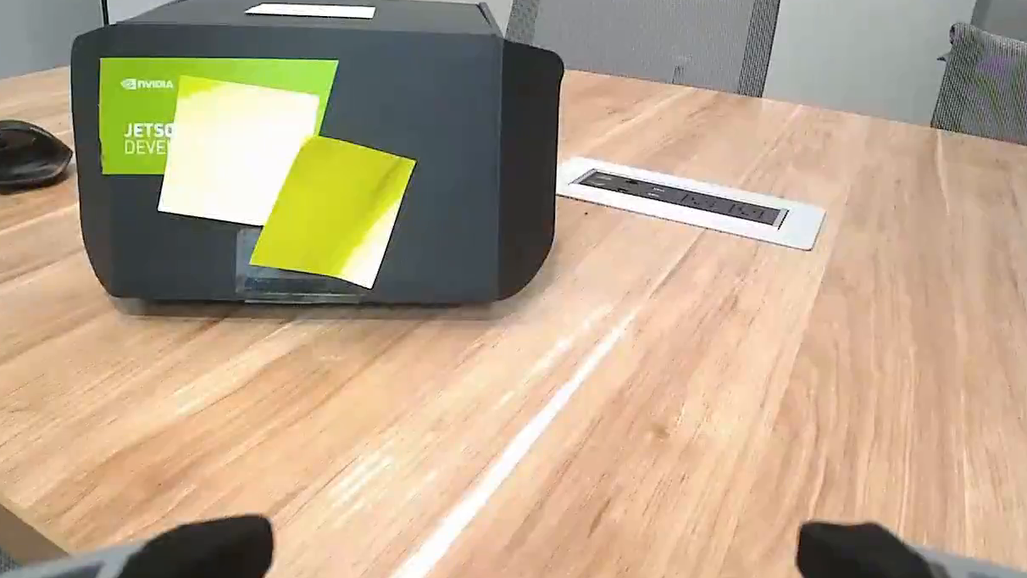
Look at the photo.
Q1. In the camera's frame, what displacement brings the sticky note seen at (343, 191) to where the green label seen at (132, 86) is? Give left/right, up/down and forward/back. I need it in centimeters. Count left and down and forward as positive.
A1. [+11.5, -5.7, -1.7]

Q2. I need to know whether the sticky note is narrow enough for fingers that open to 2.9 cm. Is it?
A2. No

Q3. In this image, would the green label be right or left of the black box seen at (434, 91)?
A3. left

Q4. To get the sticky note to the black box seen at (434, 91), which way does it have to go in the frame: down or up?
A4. up

